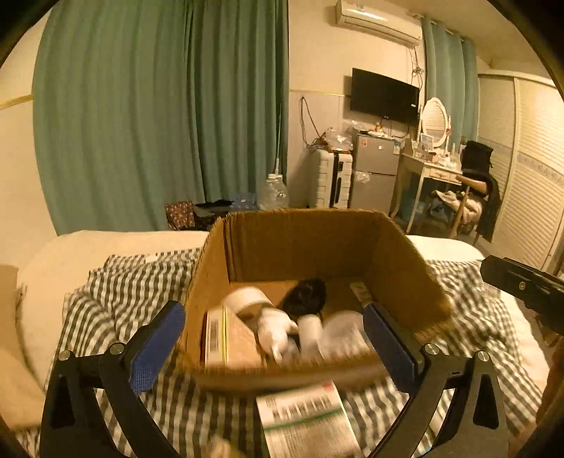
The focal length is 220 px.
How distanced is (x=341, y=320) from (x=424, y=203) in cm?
182.7

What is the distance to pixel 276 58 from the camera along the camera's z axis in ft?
4.722

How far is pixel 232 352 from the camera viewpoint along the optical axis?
198mm

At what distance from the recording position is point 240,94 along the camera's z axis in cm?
164.2

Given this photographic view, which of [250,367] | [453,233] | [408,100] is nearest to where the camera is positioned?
[250,367]

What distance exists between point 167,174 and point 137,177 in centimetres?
47.9

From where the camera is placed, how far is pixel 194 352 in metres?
0.175

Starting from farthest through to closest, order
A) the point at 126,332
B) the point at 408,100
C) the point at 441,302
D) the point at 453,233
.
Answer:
the point at 408,100, the point at 453,233, the point at 126,332, the point at 441,302

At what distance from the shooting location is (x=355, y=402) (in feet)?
0.709

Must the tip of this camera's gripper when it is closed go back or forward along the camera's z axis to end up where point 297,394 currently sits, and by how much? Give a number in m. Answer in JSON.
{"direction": "forward", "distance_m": 0.031}

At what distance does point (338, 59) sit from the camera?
1.381 m

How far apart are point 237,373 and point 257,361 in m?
0.093

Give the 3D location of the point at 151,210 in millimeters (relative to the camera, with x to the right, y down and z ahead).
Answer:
(-811, -204, 1261)

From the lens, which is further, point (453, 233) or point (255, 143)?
point (255, 143)

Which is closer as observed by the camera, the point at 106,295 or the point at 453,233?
the point at 106,295

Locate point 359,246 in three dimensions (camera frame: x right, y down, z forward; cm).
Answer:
(15.0, 0.9, 35.8)

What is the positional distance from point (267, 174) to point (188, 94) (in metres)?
1.126

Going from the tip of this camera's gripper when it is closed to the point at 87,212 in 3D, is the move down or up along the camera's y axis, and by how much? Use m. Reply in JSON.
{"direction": "up", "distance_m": 0.167}

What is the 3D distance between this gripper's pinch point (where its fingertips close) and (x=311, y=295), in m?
0.232

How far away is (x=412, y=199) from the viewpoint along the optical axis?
1.668 meters

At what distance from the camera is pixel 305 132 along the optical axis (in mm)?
1781

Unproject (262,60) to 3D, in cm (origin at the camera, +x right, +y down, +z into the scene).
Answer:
(-10.1, -163.2, 146.1)

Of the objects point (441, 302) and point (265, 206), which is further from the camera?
point (265, 206)

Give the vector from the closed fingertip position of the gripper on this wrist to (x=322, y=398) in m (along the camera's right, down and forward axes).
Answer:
(0.044, 0.109, 0.025)

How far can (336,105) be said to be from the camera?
1.623 metres

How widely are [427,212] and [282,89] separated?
1.626 metres

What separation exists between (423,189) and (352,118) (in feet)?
2.943
